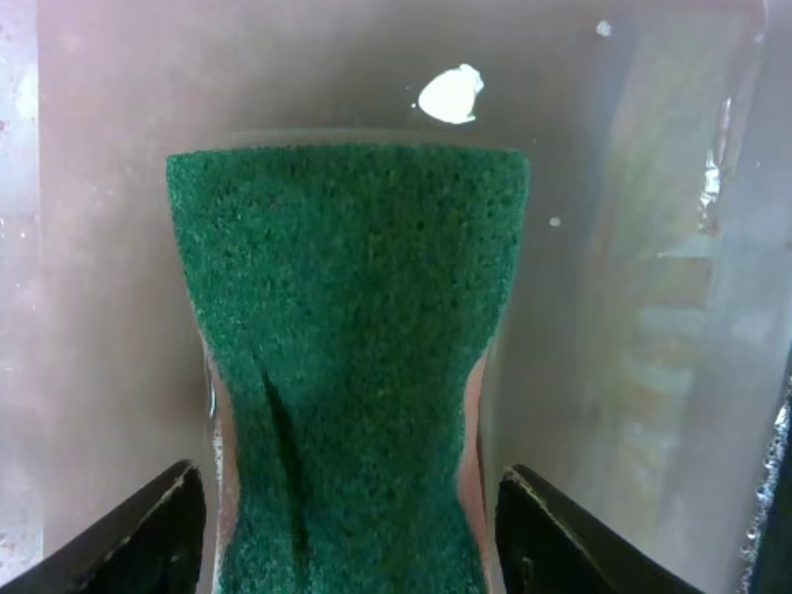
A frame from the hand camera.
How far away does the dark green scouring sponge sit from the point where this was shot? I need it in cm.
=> 7 centimeters.
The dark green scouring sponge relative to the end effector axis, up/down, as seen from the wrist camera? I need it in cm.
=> Up: 5 centimeters.
